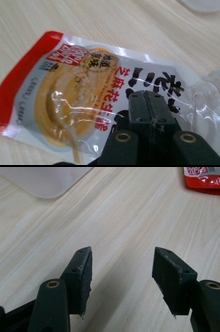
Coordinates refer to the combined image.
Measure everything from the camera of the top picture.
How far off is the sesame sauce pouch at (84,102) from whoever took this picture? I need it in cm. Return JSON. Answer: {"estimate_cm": 12.5}
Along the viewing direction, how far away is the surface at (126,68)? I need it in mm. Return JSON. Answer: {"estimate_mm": 132}
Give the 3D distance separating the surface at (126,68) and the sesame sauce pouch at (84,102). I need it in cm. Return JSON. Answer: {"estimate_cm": 3.6}
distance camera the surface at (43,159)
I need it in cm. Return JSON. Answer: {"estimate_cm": 13.2}
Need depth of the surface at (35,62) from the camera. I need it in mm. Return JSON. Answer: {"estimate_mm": 152}
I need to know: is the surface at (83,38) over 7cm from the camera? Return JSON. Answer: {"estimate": true}
